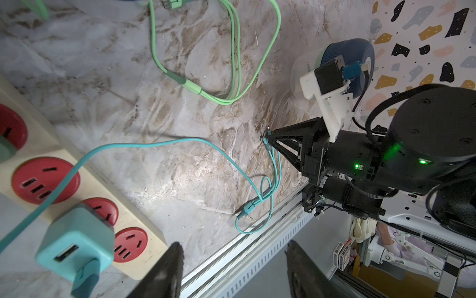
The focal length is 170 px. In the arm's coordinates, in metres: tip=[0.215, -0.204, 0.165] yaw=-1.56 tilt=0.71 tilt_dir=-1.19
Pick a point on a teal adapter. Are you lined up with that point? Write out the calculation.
Teal adapter: at (76, 247)
Where the gripper would land if it went straight down: (160, 175)
Offset right in the image ≈ -0.075 m
Offset up in the image ≈ -0.012 m
Image right, in the arm's axes = (cos(yaw), sin(yaw)) = (cos(-1.56), sin(-1.56)) = (0.011, -1.000)
Image up, in the arm's axes = (-sin(yaw), cos(yaw)) = (1.000, 0.011)
Move = offset right × image right + offset up × image up = -0.075 × (0.011, -1.000) + (-0.012) × (1.000, 0.011) = (-0.013, 0.075) m
Target = tip + move = (0.215, -0.204) + (-0.013, 0.075) = (0.202, -0.129) m
Distance to move = √((-0.013)² + 0.075²) = 0.076 m
Lined up (within 0.02 m)? 0.076 ≥ 0.02, so no
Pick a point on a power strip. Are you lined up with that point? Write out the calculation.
Power strip: at (45, 144)
Where the gripper would land if it went straight down: (160, 175)
Offset right in the image ≈ -0.085 m
Offset up in the image ≈ 0.051 m
Image right, in the arm's axes = (cos(yaw), sin(yaw)) = (cos(-1.56), sin(-1.56)) = (0.011, -1.000)
Image up, in the arm's axes = (-sin(yaw), cos(yaw)) = (1.000, 0.011)
Move = offset right × image right + offset up × image up = -0.085 × (0.011, -1.000) + 0.051 × (1.000, 0.011) = (0.050, 0.086) m
Target = tip + move = (0.215, -0.204) + (0.050, 0.086) = (0.265, -0.118) m
Distance to move = √(0.050² + 0.086²) = 0.099 m
Lined up (within 0.02 m)? 0.099 ≥ 0.02, so no
